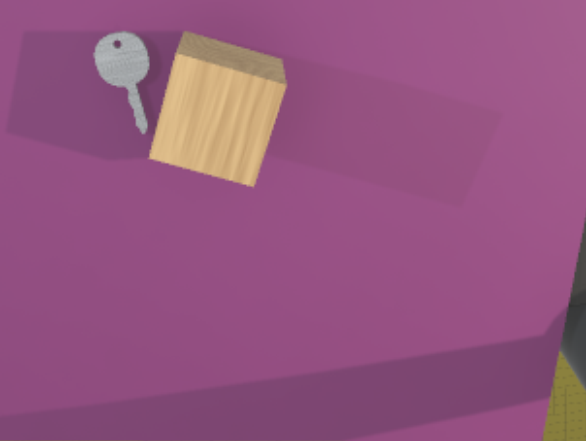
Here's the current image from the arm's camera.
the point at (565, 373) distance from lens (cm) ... 147.3
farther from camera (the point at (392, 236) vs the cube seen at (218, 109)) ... point at (392, 236)
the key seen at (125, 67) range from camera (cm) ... 36.7
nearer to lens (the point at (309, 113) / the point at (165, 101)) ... point at (165, 101)
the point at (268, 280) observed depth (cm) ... 42.2
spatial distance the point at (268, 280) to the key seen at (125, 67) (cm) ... 13.7
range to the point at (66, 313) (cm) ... 42.4
